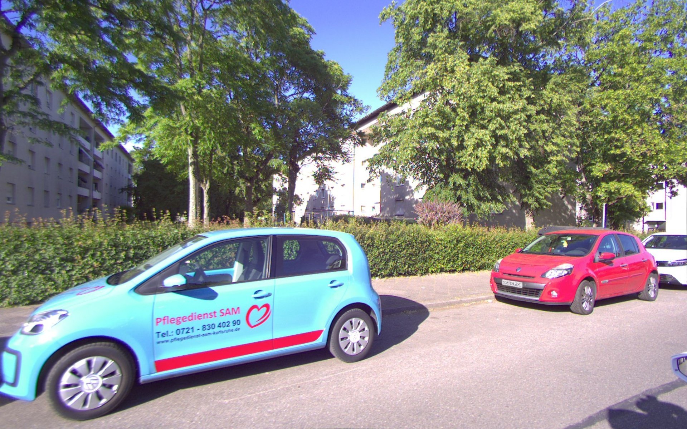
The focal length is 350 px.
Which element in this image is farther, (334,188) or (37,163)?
(334,188)

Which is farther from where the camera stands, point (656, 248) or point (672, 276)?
point (656, 248)

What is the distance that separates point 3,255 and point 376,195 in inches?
1534

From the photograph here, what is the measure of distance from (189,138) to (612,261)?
605 inches

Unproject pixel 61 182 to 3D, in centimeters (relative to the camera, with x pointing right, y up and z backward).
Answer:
(-2754, 326, -3402)

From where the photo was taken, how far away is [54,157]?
3217 cm

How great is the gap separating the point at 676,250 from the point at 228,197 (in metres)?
35.0

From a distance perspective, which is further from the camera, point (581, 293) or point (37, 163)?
point (37, 163)

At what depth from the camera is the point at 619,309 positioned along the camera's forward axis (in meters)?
6.60

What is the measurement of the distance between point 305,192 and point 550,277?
57475mm

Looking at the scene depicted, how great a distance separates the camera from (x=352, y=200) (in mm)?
44109

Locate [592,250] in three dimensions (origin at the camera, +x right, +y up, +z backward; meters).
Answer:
(4.70, -0.61, -6.72)

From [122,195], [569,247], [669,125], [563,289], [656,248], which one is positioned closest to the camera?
[563,289]

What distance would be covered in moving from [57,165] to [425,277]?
39.0m

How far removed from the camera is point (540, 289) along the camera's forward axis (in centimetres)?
618

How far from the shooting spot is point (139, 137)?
19666 mm

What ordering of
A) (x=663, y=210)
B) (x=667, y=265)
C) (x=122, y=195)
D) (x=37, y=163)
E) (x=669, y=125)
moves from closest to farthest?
1. (x=667, y=265)
2. (x=669, y=125)
3. (x=37, y=163)
4. (x=663, y=210)
5. (x=122, y=195)

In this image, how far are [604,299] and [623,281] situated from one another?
770mm

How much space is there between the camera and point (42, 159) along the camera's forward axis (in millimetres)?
29552

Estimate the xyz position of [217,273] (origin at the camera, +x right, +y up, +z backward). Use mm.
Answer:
(-1686, -707, -4604)

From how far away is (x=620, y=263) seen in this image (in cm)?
701

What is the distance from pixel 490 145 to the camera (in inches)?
690

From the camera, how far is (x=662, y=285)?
31.1 ft
